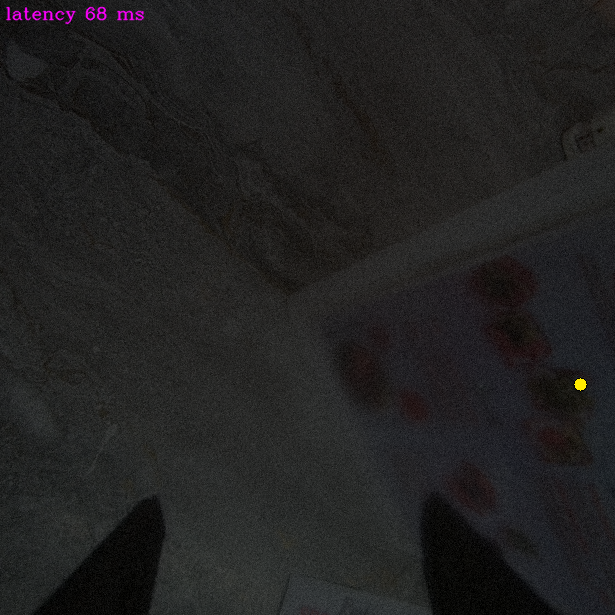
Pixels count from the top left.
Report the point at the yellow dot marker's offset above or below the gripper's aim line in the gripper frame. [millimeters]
Moving 25 mm up aligns it.
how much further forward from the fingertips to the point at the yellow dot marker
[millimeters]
19 mm or so.
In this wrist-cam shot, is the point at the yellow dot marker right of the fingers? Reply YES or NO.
YES
